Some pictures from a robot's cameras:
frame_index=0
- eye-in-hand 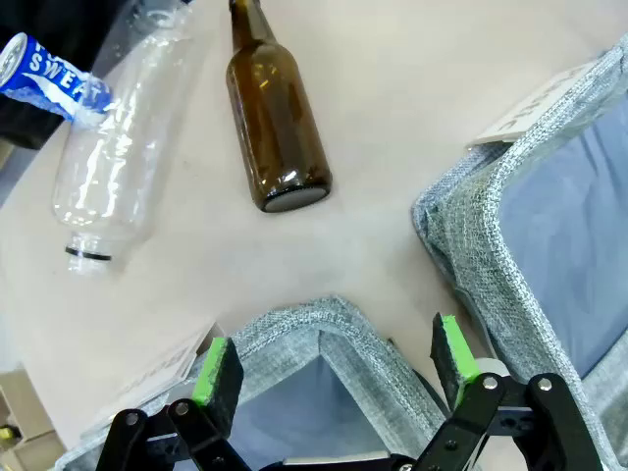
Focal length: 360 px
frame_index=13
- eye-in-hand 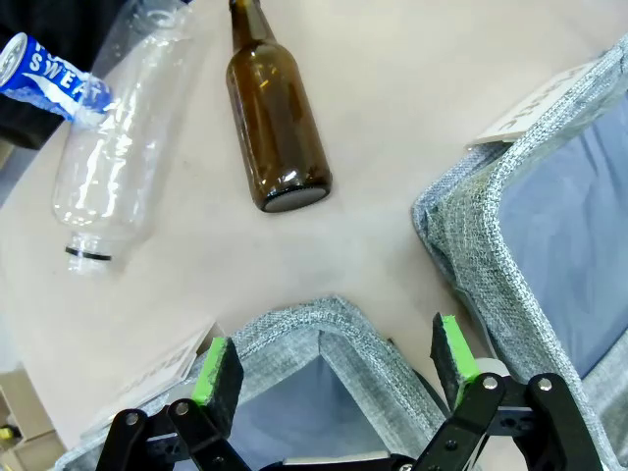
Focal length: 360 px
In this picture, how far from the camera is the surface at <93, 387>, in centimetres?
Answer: about 28.0 centimeters
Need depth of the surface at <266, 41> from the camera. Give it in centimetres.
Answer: about 23.7 centimeters
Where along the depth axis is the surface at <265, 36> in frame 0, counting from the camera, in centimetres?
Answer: about 24.1 centimeters
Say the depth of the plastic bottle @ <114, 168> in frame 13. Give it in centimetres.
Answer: about 22.8 centimeters
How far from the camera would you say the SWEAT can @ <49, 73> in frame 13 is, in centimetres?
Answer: about 22.2 centimeters
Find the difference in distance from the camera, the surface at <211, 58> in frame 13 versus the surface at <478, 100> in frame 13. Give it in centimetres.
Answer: about 4.2 centimeters
